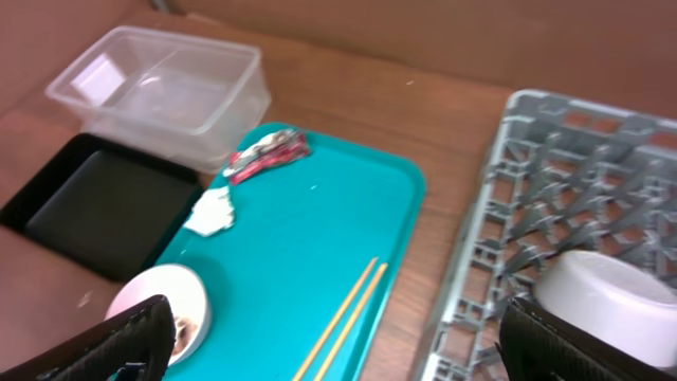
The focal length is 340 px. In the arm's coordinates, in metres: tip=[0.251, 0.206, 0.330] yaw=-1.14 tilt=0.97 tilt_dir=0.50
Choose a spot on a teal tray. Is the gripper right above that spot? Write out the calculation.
Teal tray: pixel (328, 207)
Spot straight below the gripper: (365, 375)
Offset right in the image ≈ -0.046 m
Offset up in the image ≈ 0.215 m
Image right, in the arm's axes = (cos(yaw), sin(yaw)) = (cos(-1.14), sin(-1.14)) = (0.418, -0.909)
Image up, in the arm's axes = (-sin(yaw), cos(yaw)) = (0.909, 0.418)
Move = offset right × image right + offset up × image up = -0.046 × (0.418, -0.909) + 0.215 × (0.909, 0.418) = (0.176, 0.132) m
Goal = tip + move = (0.251, 0.206) + (0.176, 0.132) = (0.427, 0.338) m
Distance to move = √(0.176² + 0.132²) = 0.220 m
Lined up (within 0.02 m)? 0.220 ≥ 0.02, so no
